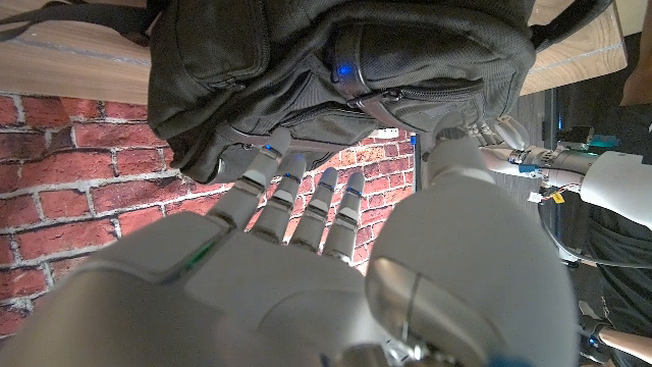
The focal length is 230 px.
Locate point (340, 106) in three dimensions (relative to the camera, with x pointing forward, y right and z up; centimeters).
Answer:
(24.9, 1.2, 8.6)

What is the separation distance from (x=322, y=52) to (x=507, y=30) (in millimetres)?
127

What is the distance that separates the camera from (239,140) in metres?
0.24

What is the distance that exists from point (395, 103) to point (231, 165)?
0.675ft

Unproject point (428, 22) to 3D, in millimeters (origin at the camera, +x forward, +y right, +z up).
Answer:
(151, 66, 104)

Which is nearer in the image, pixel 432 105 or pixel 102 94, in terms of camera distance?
pixel 432 105

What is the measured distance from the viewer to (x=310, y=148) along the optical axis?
349 millimetres

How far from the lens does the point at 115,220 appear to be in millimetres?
535

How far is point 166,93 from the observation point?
0.22 metres

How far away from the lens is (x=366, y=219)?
42.70 inches

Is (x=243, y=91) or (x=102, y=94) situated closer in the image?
(x=243, y=91)

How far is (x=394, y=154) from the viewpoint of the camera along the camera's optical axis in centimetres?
115.2

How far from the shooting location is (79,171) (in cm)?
50.4

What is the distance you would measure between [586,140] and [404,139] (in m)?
0.86

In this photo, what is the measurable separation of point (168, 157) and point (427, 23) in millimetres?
676

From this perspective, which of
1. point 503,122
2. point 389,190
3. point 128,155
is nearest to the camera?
point 503,122

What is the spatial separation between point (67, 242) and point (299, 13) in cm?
70.0

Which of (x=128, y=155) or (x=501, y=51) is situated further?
(x=128, y=155)

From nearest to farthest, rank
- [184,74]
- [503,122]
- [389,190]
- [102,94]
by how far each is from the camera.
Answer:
[184,74] < [503,122] < [102,94] < [389,190]

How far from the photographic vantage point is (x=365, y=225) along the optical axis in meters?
1.08

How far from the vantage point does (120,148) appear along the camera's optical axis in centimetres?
54.8

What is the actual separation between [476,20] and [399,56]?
0.05m

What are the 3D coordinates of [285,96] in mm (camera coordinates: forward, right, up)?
(204, -40, 79)
